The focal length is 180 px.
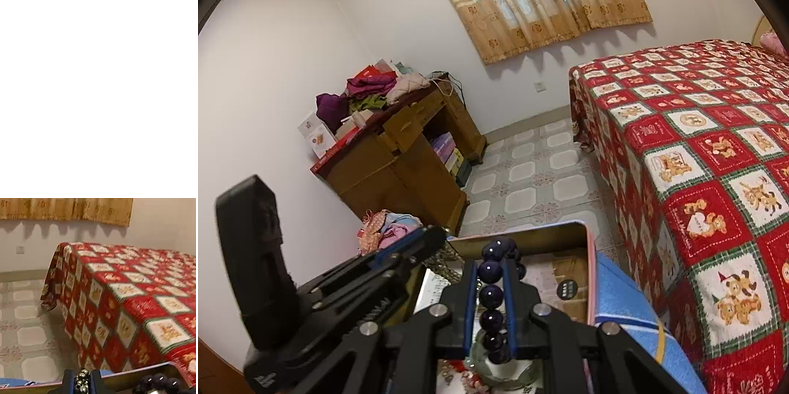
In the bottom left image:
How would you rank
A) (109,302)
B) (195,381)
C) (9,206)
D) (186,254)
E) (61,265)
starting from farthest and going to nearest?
1. (186,254)
2. (9,206)
3. (61,265)
4. (109,302)
5. (195,381)

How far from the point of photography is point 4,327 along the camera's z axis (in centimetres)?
114.0

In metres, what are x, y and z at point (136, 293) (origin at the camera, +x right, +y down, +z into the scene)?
(0.108, -0.009, 0.499)

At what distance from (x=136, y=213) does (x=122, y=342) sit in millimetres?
1953

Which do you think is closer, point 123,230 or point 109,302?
point 109,302

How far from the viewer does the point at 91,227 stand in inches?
76.06

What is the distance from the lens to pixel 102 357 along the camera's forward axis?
580 millimetres

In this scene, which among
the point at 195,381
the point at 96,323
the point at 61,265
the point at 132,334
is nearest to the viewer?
the point at 195,381

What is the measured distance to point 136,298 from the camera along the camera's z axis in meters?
0.467

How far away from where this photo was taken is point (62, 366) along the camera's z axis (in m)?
0.938

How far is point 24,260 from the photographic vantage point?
1791 millimetres

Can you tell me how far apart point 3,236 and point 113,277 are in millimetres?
1486

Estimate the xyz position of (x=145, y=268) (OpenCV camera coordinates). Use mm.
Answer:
(204, -121, 766)

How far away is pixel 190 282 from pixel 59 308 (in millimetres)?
1031

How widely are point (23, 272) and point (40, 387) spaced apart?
1.875 metres

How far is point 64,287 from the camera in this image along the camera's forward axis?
0.964 meters

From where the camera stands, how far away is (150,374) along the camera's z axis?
0.178 m

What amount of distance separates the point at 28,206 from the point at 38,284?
810mm

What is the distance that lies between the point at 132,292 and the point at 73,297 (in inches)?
15.36

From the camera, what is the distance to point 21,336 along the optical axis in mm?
1095

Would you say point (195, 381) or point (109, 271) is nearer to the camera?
point (195, 381)

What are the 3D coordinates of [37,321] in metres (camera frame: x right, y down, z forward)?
(-0.436, 0.182, 1.263)

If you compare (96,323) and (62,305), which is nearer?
(96,323)
